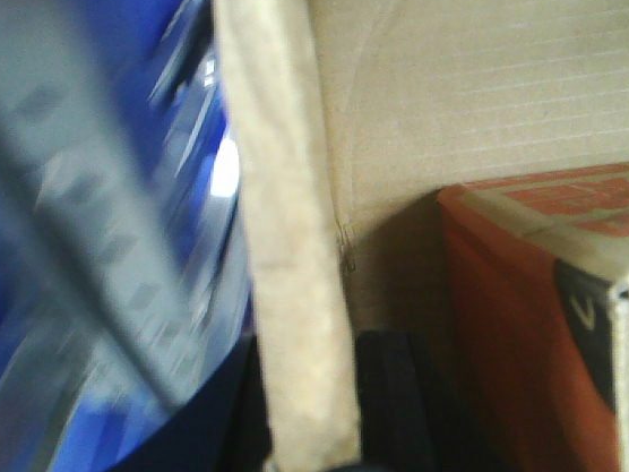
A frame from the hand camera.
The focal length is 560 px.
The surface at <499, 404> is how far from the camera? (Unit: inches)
7.2
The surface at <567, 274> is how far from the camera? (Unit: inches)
4.2
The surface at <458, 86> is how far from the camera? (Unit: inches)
9.3
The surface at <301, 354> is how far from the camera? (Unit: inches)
2.6
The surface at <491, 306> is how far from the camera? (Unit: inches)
6.4
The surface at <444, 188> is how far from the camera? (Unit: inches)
9.4
